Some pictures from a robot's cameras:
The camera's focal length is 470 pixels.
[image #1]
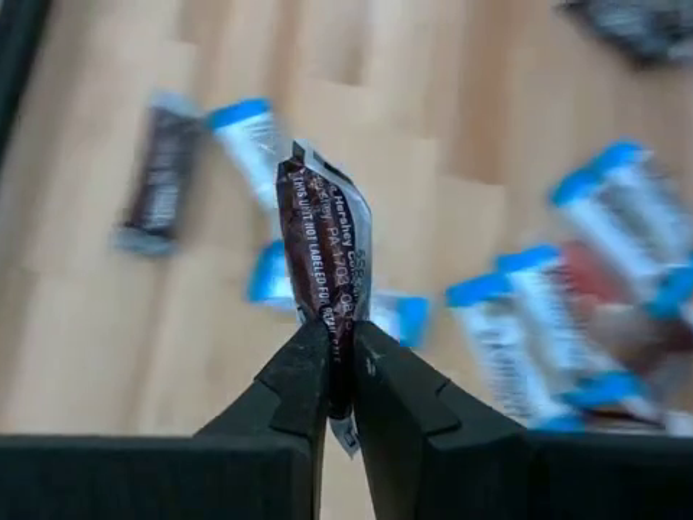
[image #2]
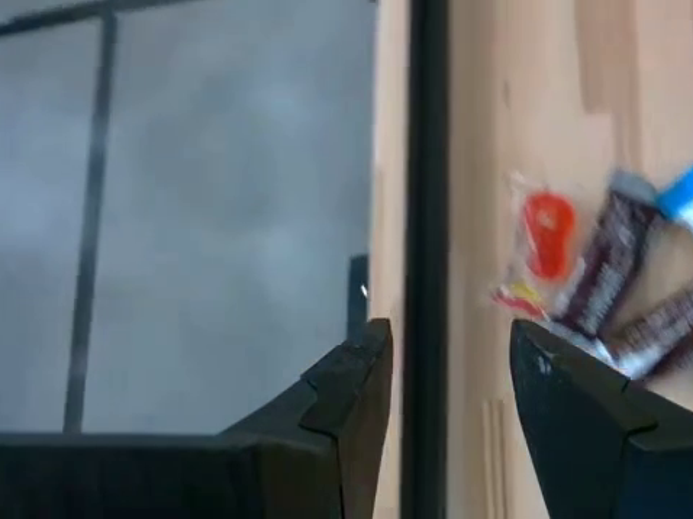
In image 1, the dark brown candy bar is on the left.
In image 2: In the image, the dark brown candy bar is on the right.
